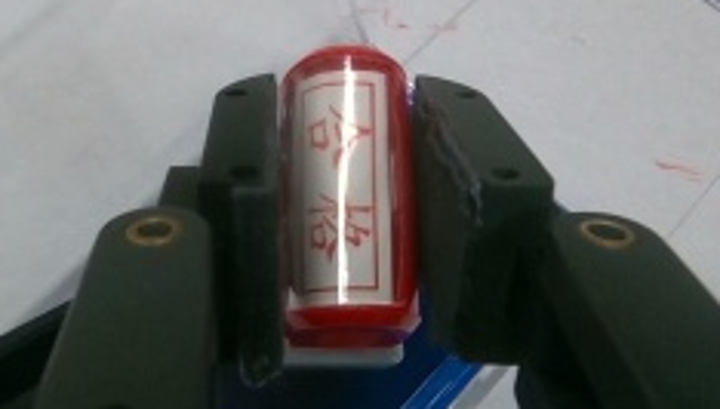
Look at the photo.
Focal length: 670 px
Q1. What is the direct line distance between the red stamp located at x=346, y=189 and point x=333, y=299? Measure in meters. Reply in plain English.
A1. ~0.017 m

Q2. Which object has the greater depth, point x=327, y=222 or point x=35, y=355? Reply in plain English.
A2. My answer is point x=327, y=222.

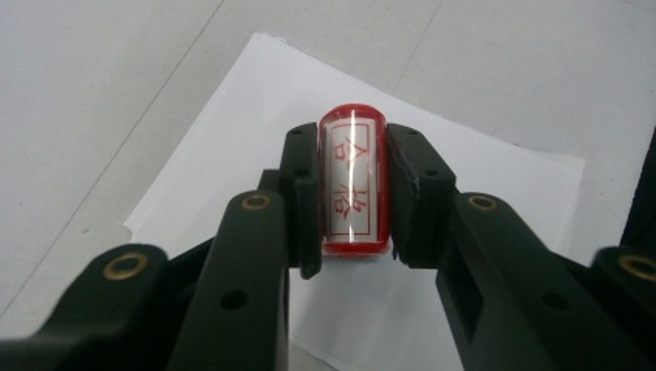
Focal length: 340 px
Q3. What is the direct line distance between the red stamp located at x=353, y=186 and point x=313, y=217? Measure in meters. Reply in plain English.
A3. ~0.022 m

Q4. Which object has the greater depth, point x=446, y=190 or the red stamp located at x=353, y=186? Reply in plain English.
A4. My answer is the red stamp located at x=353, y=186.

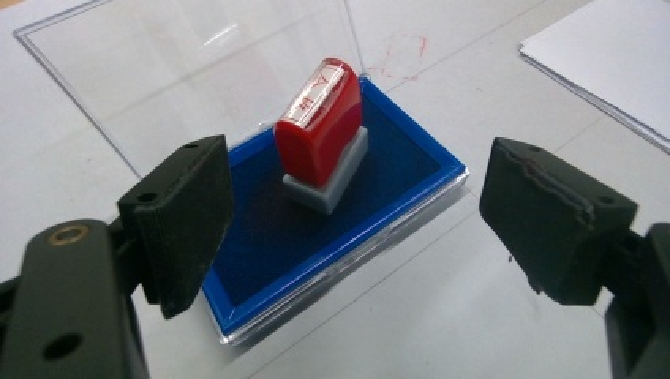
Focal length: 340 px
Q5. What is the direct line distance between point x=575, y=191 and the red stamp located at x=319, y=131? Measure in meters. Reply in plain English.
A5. ~0.083 m

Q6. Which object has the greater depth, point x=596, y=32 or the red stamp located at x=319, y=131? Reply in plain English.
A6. My answer is point x=596, y=32.

